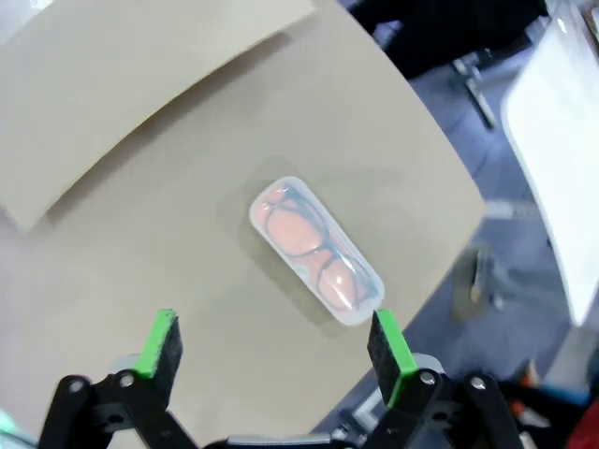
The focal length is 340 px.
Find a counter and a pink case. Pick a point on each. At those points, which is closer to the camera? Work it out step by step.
Counter: at (139, 233), depth ≈ 27.7 cm
Pink case: at (317, 251), depth ≈ 33.5 cm
Comparison: 27.7 < 33.5
Answer: counter
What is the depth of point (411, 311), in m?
0.386
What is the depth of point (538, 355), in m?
2.024
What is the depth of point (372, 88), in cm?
35.7
